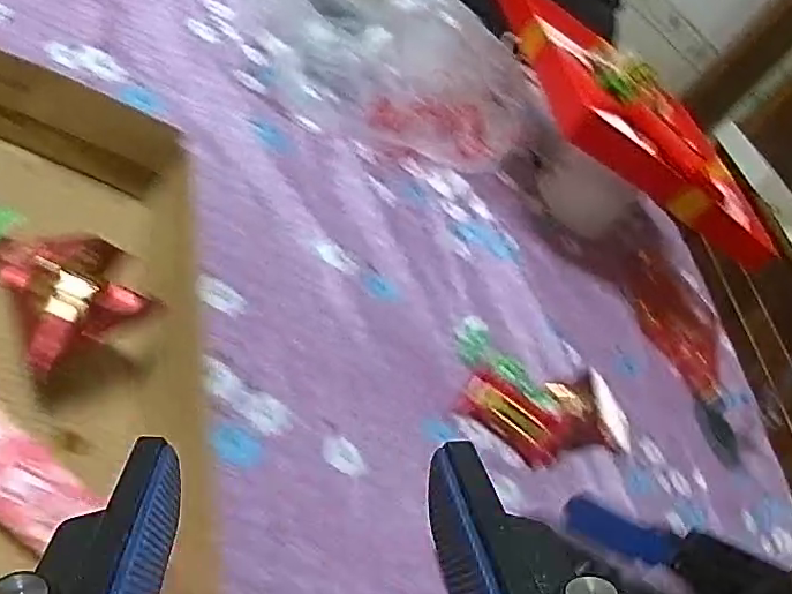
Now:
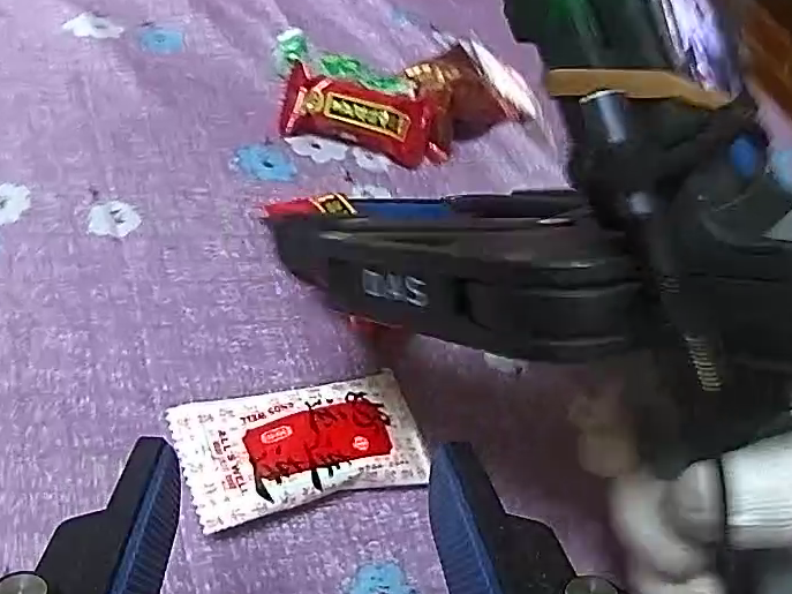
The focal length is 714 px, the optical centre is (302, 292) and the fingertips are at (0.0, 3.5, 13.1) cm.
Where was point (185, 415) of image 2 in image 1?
out of view
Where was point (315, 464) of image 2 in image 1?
out of view
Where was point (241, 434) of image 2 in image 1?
out of view
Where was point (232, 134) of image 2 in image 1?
[425, 404]
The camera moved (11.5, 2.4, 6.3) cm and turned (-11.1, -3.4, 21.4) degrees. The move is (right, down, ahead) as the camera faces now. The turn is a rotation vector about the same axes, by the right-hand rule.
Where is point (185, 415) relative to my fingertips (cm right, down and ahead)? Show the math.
In image 1: out of view, so can't triangulate
Depth: about 20.1 cm
Right of the camera = (x - centre x) * depth / focal length = (185 - 302) * 20.1 / 714 = -3.3 cm
Down from the camera = (y - centre y) * depth / focal length = (415 - 292) * 20.1 / 714 = 3.5 cm
Offset = (right, down, depth) - fingertips = (-3.3, 3.5, 20.1) - (0.0, 3.5, 13.1) = (-3.3, 0.0, 7.0) cm
Between the fingers? no
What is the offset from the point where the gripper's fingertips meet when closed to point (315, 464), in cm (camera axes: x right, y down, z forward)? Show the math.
In image 1: out of view, so can't triangulate
Depth: about 19.5 cm
Right of the camera = (x - centre x) * depth / focal length = (315 - 302) * 19.5 / 714 = 0.4 cm
Down from the camera = (y - centre y) * depth / focal length = (464 - 292) * 19.5 / 714 = 4.7 cm
Offset = (right, down, depth) - fingertips = (0.4, 4.7, 19.5) - (0.0, 3.5, 13.1) = (0.4, 1.2, 6.4) cm
Between the fingers? no
